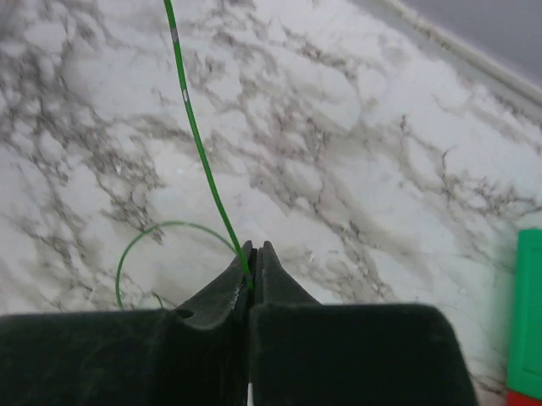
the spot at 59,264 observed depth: 31.4 cm
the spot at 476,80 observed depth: 33.2 cm
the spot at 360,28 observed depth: 35.7 cm
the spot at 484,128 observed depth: 31.8 cm
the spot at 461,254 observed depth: 29.0 cm
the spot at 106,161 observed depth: 33.8 cm
